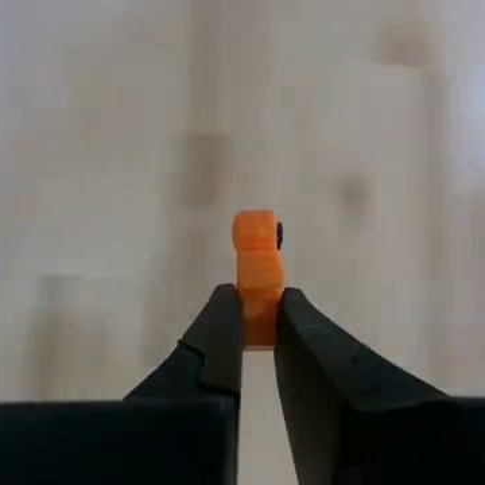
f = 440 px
[request] What does the orange plastic trinket measure across?
[reply] Around 1.1 cm.
